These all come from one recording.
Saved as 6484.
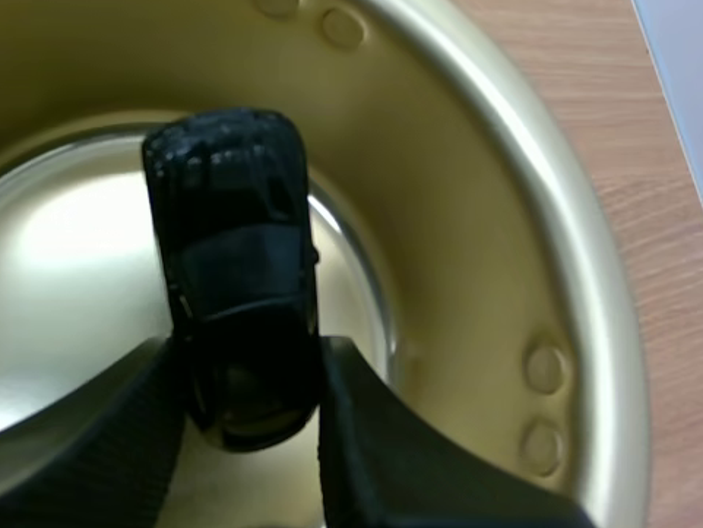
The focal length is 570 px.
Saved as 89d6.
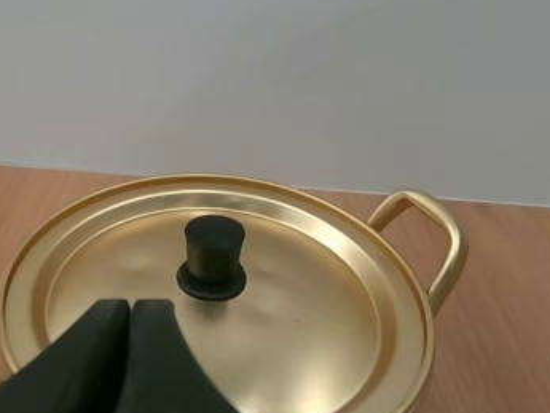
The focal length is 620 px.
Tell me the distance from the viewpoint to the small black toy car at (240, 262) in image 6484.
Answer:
9.6 centimeters
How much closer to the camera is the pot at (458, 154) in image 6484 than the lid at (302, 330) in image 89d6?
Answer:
8.9 centimeters
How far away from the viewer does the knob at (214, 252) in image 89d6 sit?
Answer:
21.2 centimeters
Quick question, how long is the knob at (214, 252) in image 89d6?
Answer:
3.0 centimeters
